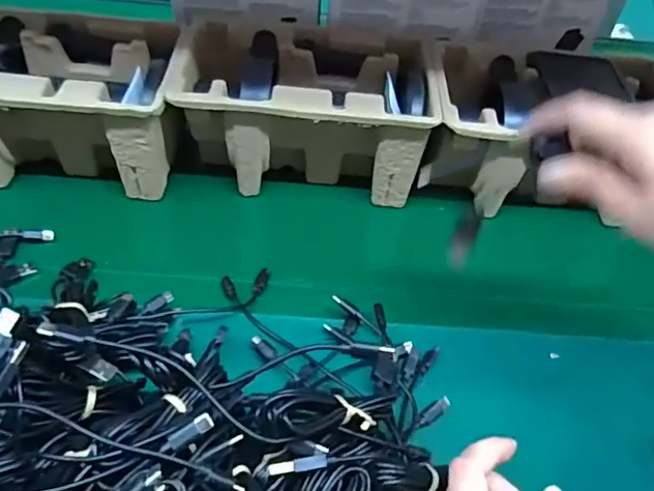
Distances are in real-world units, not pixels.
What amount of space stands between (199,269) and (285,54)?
225 millimetres

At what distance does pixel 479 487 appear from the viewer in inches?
11.33

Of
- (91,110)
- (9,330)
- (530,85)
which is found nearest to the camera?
(9,330)

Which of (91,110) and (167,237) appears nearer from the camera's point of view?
(91,110)

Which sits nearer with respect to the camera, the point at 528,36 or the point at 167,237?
the point at 167,237

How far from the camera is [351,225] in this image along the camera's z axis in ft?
1.87

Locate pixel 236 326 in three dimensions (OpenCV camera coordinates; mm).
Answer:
(-69, 62, 438)

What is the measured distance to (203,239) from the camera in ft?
1.89

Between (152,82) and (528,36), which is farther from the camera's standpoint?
(528,36)

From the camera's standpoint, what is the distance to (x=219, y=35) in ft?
1.78

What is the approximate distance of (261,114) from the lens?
0.47 m

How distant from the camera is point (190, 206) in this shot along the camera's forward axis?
568 millimetres

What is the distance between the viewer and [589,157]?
0.969 feet

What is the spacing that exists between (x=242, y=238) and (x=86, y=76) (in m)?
0.21

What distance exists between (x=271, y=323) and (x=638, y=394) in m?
0.27

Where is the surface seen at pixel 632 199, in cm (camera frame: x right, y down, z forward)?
(14.7, -2.2, 27.7)

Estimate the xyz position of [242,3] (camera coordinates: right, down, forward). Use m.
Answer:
(-0.086, -0.247, 0.591)

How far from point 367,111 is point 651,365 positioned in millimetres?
287

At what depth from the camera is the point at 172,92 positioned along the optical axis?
461mm

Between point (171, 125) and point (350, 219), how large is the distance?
0.19m

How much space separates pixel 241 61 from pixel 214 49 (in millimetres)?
27

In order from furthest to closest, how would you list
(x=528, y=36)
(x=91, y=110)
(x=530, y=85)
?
(x=528, y=36) > (x=530, y=85) > (x=91, y=110)

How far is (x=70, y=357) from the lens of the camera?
346 mm
